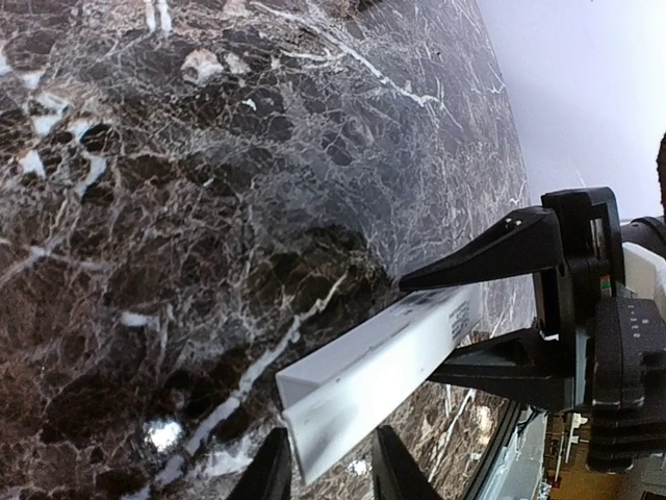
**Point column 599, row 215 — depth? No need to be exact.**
The depth is 12 centimetres.

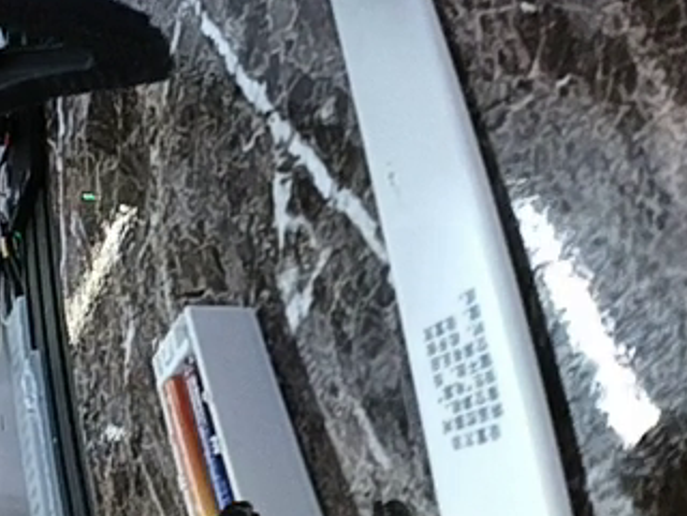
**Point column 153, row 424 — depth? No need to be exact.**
The depth is 26 centimetres.

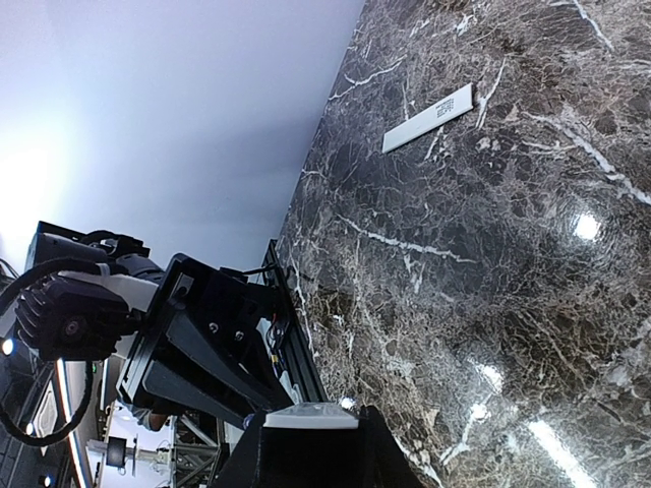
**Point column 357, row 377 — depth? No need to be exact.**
The depth is 35 centimetres.

